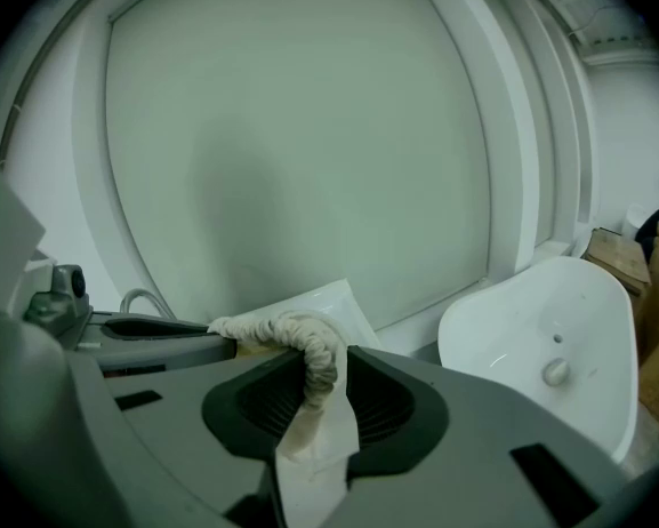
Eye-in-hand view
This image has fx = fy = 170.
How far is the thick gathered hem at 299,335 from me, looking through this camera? about 0.098 m
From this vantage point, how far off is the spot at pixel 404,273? about 0.669 m
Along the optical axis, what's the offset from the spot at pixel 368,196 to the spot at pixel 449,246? about 0.124 m
